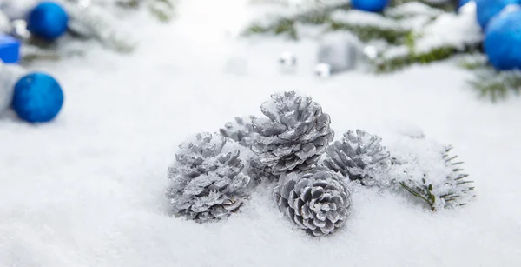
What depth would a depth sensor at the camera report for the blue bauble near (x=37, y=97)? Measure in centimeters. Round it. 58
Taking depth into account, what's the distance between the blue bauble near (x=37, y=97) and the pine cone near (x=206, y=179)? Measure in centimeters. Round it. 22
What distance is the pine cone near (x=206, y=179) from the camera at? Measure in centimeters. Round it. 42
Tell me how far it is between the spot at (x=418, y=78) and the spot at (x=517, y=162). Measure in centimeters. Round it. 19
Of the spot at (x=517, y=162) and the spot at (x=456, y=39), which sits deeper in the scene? spot at (x=456, y=39)
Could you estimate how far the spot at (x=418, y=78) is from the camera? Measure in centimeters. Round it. 70
